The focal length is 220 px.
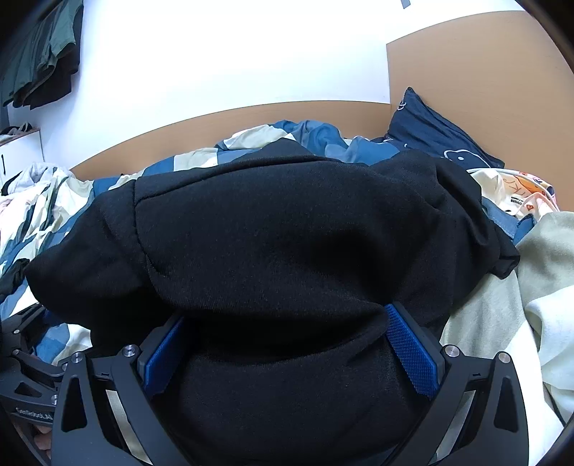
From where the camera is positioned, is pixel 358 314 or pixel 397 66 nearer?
pixel 358 314

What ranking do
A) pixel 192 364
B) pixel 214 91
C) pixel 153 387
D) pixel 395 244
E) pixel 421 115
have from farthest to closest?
pixel 214 91
pixel 421 115
pixel 395 244
pixel 192 364
pixel 153 387

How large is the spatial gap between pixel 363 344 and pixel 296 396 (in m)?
0.036

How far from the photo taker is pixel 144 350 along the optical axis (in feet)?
0.203

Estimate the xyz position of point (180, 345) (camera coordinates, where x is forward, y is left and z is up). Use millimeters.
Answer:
(81, 48, -46)

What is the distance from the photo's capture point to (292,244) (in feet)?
0.284

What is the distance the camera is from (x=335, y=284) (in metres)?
0.093

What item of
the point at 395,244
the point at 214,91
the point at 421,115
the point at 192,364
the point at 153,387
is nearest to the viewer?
the point at 153,387

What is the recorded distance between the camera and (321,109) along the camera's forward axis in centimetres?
85.5

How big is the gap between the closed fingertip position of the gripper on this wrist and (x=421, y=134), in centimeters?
75.0

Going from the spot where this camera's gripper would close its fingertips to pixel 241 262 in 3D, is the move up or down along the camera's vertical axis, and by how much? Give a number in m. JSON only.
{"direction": "up", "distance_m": 0.028}

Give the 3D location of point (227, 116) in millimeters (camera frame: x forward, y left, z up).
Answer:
(829, 270, 543)

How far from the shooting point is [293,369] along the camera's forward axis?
8.0 cm

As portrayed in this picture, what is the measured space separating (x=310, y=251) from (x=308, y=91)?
0.999 metres

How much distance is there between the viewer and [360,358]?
83 mm

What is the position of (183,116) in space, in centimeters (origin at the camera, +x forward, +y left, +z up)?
(81.3, 48.6, 57.3)

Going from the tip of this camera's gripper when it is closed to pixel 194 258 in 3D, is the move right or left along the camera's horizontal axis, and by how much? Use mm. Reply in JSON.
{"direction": "left", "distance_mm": 39}

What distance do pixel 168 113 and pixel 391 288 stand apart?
3.643ft

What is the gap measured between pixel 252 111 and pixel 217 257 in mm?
949

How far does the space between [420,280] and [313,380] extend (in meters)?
0.080

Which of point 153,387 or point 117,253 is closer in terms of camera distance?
point 153,387

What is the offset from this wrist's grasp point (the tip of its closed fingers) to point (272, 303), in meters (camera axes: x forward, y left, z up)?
(-0.050, 0.007, 0.013)

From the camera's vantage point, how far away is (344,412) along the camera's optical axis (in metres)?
0.066

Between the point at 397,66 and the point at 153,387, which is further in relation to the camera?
the point at 397,66

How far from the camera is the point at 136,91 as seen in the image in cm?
68.5

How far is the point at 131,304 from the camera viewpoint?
0.291ft

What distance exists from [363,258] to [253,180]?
61 millimetres
